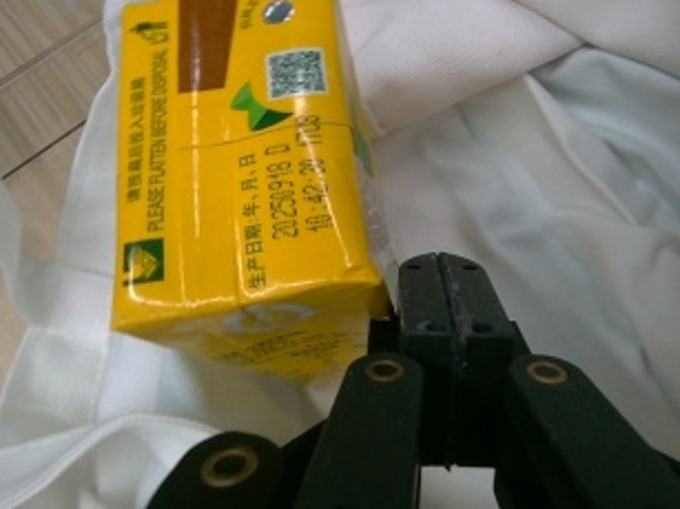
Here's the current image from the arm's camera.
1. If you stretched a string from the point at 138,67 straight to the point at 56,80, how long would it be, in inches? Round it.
7 in
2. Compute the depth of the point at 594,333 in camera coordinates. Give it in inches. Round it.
6 in
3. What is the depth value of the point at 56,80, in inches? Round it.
9 in
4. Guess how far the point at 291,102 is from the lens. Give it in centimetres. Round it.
8 cm
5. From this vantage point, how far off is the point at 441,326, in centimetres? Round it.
8 cm
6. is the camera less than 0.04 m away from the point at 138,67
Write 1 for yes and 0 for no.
0
